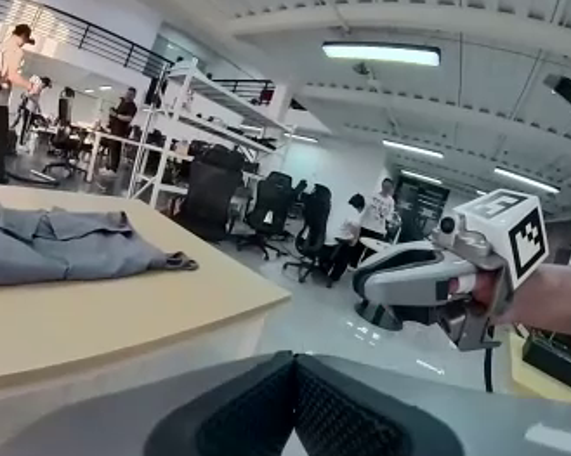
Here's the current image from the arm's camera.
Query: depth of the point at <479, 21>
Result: 139.7 centimetres
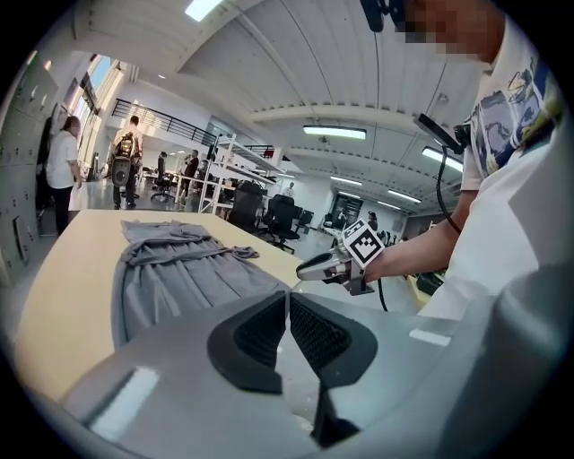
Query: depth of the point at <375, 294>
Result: 198.0 centimetres
